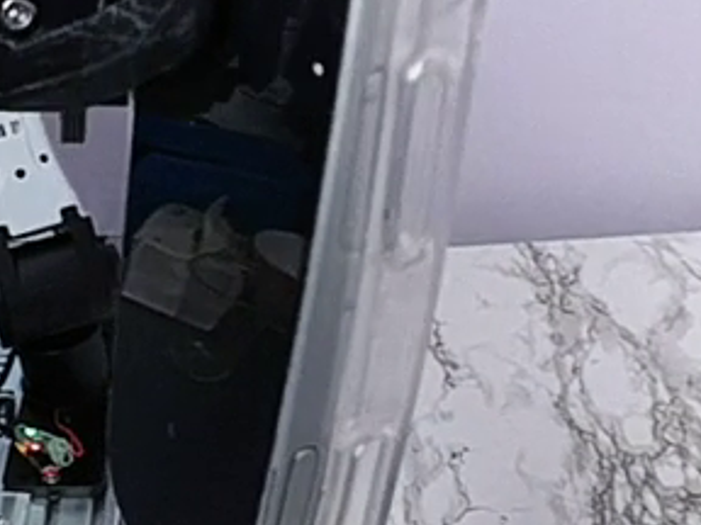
Camera-to-surface at (680, 154) range?
Close to 32.3 in.
Roughly how far is the surface at (680, 154) from the surface at (529, 164) in the actual scene?
Around 6.7 in, point to point.
Tell me the distance from the viewpoint to the surface at (692, 261).
Depth: 30.0 in.
Checking: how far is the surface at (529, 164) from my camera right now?
It's roughly 31.3 in from the lens.
Quick one: depth of the surface at (575, 232)?
About 33.4 in.
